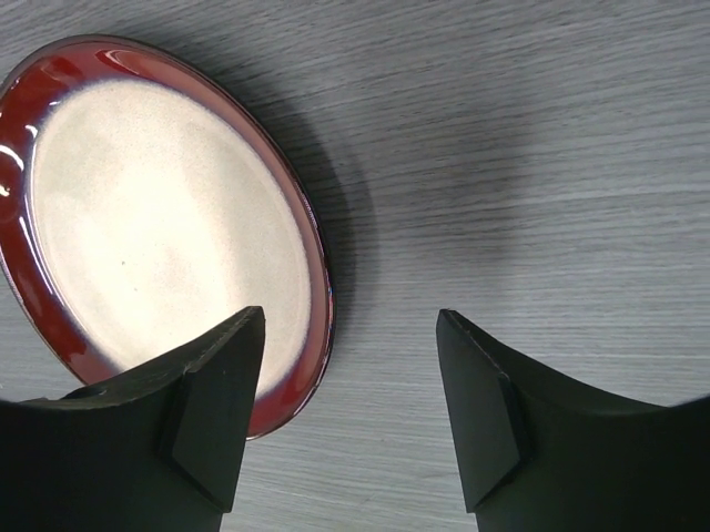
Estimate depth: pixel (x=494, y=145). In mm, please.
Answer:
About 154 mm
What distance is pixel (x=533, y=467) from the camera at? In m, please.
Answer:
About 0.071 m
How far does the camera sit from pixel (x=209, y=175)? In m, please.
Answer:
About 0.188 m
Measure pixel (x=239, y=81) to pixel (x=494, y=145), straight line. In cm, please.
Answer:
About 10.5 cm
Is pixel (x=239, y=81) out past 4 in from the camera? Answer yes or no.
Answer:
Yes
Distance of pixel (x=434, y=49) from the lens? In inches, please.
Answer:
About 5.9 in
